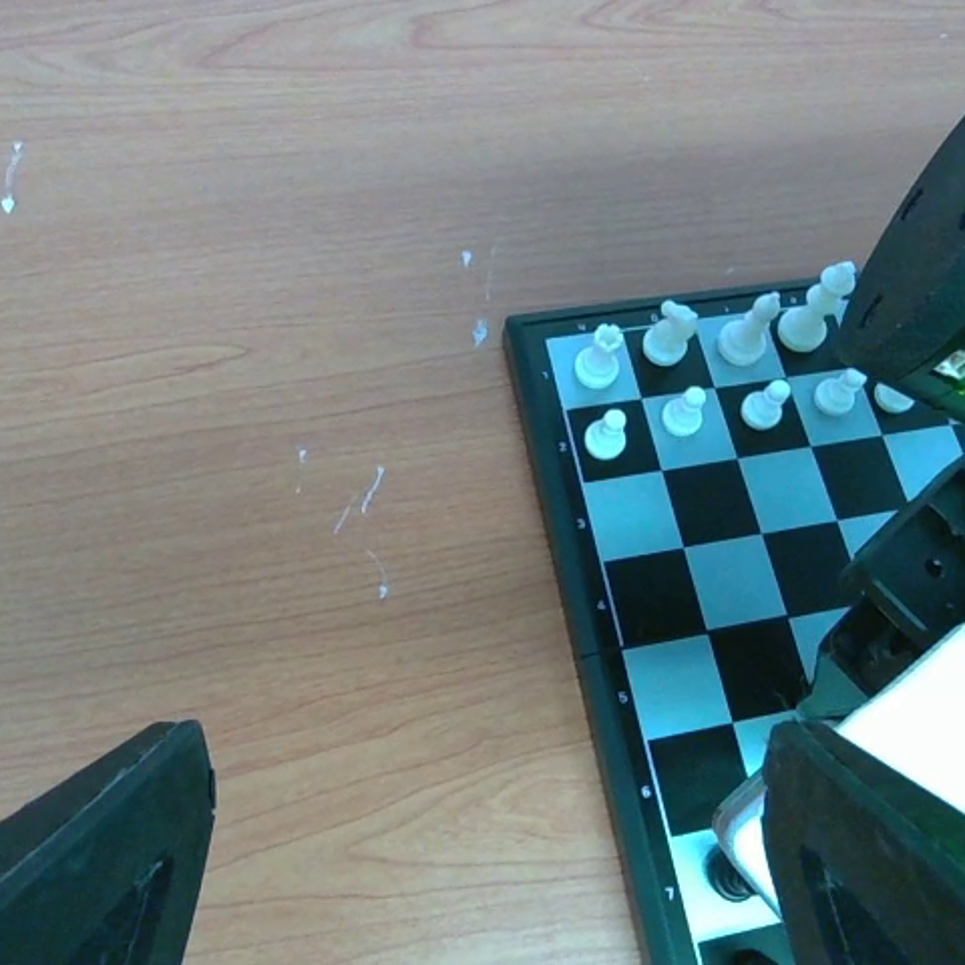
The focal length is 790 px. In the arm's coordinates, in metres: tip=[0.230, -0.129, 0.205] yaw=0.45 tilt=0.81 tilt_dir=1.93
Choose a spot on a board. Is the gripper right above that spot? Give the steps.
Board: at (702, 547)
Where the gripper would land: (437, 786)
Error right in the image ≈ 0.096 m
Error up in the image ≈ 0.085 m
Image right, in the arm's axes = (cos(yaw), sin(yaw)) = (cos(0.45), sin(0.45)) = (0.900, 0.435)
Image up, in the arm's axes = (-sin(yaw), cos(yaw)) = (-0.435, 0.900)
Move = error right · image right + error up · image up = 0.096 · (0.900, 0.435) + 0.085 · (-0.435, 0.900) = (0.049, 0.118) m
Target = tip + move = (0.230, -0.129) + (0.049, 0.118) = (0.279, -0.011) m
Length of the move = √(0.049² + 0.118²) = 0.128 m
Lined up (within 0.02 m)? 0.128 ≥ 0.02, so no
